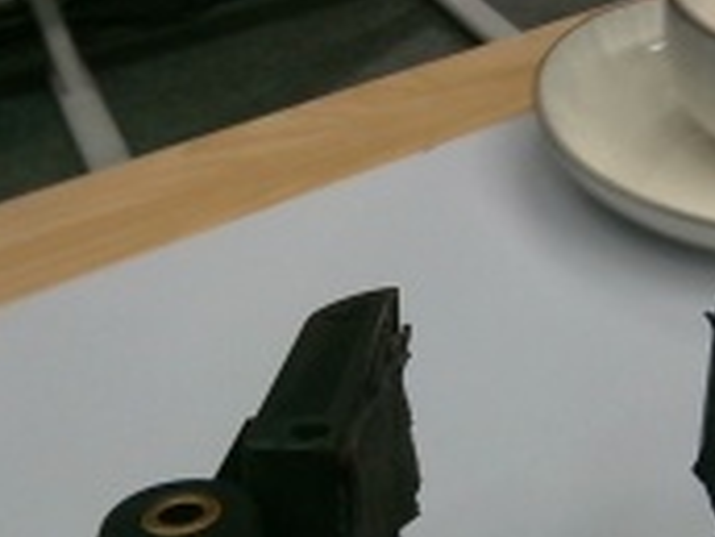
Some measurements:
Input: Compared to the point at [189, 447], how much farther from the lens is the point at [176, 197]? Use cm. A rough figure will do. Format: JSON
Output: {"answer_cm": 13}
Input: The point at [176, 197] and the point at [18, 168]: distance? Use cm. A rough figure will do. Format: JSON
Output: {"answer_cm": 125}
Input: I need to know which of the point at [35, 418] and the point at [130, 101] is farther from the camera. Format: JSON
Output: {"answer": "point at [130, 101]"}
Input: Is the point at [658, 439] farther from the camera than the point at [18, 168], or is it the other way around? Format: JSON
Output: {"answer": "point at [18, 168]"}
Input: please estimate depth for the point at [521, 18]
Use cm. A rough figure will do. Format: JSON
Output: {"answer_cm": 177}
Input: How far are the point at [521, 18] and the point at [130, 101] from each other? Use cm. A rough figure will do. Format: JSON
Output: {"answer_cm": 75}
